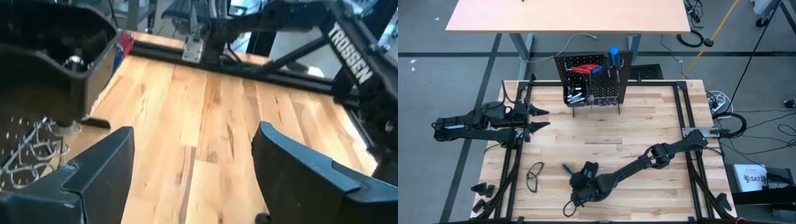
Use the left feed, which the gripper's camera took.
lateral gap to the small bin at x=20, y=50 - 11 centimeters left
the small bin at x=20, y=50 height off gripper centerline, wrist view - 2 centimeters up
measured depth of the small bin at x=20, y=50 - 18 centimeters
